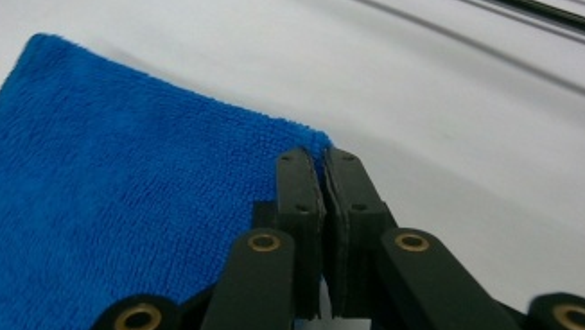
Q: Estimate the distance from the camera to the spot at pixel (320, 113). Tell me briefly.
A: About 152 mm from the camera.
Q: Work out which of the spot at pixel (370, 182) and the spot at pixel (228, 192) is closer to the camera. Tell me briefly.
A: The spot at pixel (370, 182).
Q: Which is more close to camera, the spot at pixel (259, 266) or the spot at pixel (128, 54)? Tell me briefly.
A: Going with the spot at pixel (259, 266).
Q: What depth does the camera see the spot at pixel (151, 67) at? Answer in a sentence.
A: I'd say 176 mm.
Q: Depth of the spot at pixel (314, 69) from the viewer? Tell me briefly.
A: About 162 mm from the camera.
